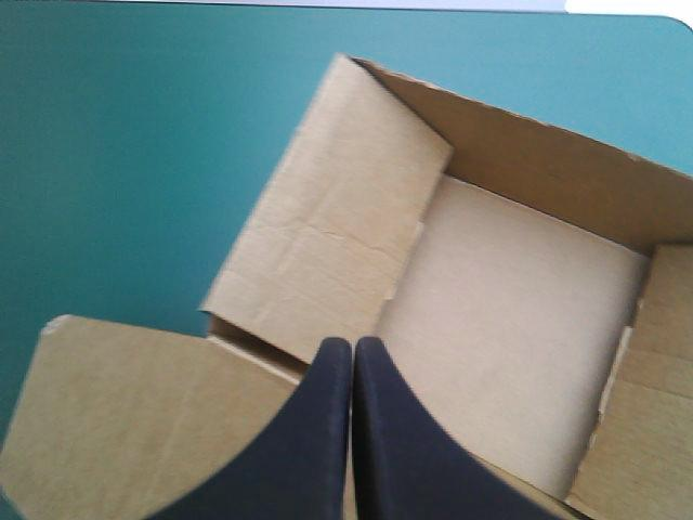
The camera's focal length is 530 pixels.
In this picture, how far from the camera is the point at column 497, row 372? In this image, the depth of the point at column 497, row 372 is roughly 0.369 m.
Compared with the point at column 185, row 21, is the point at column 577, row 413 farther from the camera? no
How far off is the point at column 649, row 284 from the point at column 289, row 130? In the real scene, the point at column 289, row 130 and the point at column 649, row 284 are separated by 0.289 m, point to point.
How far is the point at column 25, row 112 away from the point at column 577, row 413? Going straight from the point at column 25, row 112 to the point at column 577, row 413 covers 0.498 m.
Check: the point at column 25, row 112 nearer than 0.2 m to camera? no
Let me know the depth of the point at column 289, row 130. Measured from the camera, the point at column 289, row 130 is 0.442 m away.
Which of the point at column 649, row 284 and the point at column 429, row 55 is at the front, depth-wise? Looking at the point at column 649, row 284 and the point at column 429, row 55, the camera sits closer to the point at column 649, row 284.
